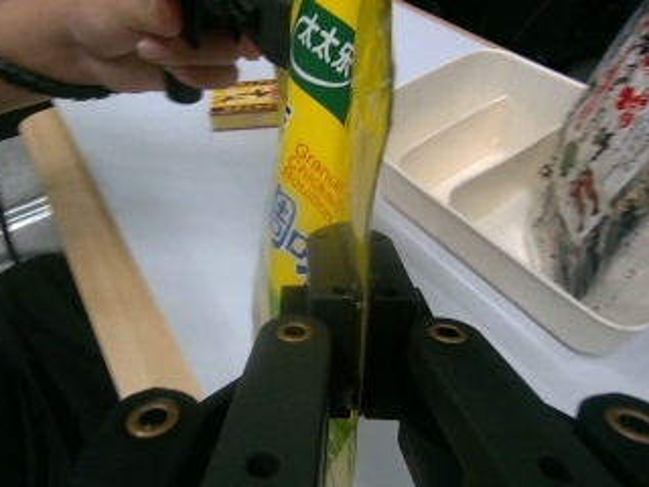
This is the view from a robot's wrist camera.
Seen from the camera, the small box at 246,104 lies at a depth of 46.4 cm.
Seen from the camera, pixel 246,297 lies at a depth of 33.5 cm.
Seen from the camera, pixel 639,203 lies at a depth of 23.1 cm.
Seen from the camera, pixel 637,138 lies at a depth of 23.8 cm.
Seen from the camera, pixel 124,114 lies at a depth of 49.9 cm.
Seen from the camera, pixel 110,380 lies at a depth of 32.7 cm.
